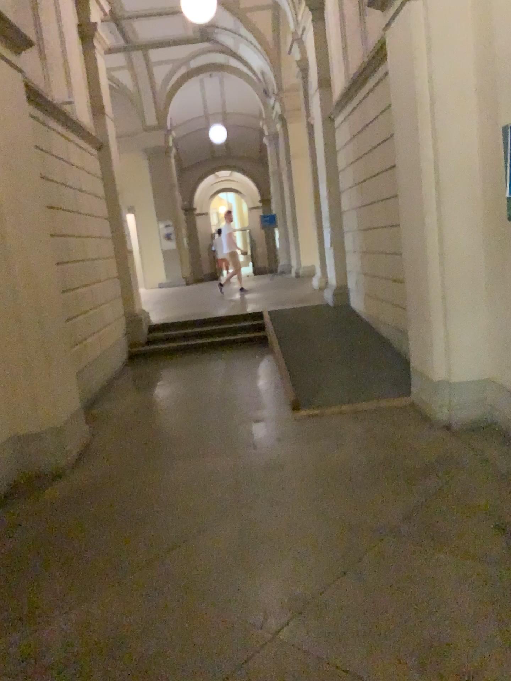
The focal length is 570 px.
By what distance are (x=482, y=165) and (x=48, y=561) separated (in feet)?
11.3

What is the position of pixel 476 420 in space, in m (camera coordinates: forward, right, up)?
(4.05, 1.56, -0.58)

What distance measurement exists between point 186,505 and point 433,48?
10.6 feet

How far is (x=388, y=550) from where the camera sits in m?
2.59

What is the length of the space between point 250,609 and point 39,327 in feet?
8.32

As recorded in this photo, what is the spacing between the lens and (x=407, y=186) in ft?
12.9

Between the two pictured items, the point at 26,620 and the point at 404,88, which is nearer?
the point at 26,620

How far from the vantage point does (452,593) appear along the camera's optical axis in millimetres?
2242

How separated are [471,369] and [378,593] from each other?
2.11 m

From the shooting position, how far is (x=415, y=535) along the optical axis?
269 centimetres

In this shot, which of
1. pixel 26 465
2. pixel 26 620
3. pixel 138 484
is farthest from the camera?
pixel 26 465

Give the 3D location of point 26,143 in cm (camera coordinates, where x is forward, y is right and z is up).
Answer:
(397, -160, 135)

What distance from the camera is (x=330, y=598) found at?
231cm

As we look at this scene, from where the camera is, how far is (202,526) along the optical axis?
119 inches

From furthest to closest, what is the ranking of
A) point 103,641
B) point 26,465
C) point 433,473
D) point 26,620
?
point 26,465 → point 433,473 → point 26,620 → point 103,641

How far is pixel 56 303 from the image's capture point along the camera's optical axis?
4223 mm

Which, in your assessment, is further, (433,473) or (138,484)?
(138,484)

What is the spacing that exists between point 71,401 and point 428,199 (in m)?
2.95

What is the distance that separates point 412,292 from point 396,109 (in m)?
1.31

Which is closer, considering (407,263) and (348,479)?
(348,479)

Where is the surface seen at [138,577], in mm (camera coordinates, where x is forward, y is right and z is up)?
(2623, -543, -1097)

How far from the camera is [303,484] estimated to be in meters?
3.41

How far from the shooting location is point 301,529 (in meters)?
2.88
